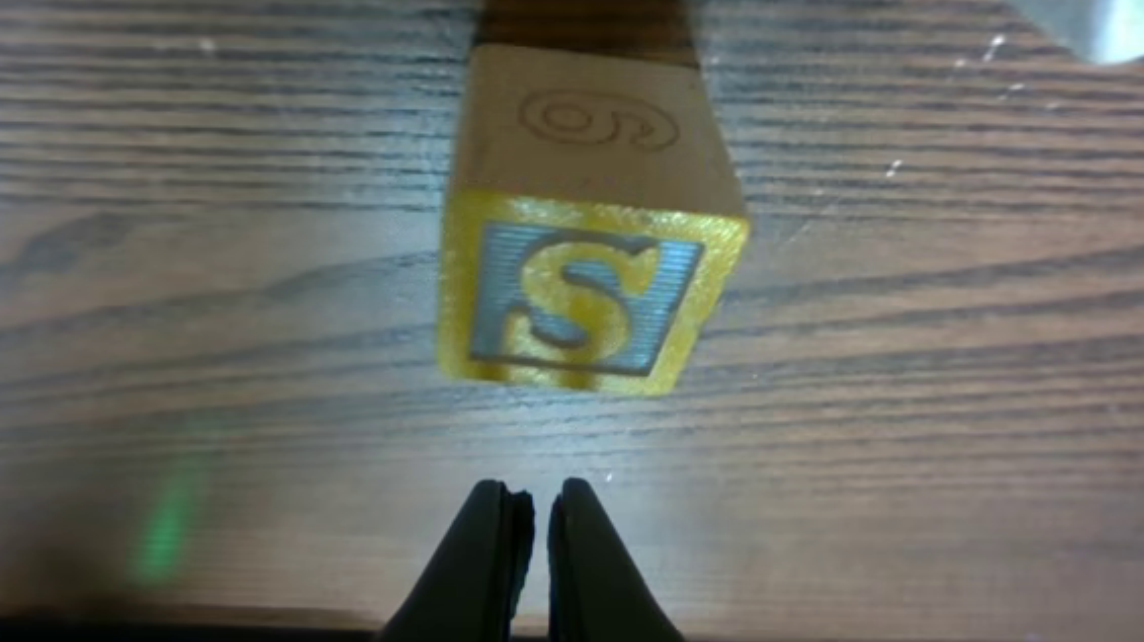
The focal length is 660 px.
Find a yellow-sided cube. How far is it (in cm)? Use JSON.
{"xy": [592, 221], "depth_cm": 6.5}
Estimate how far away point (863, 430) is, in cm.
14.2
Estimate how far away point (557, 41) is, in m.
0.083
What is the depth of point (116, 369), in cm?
13.6
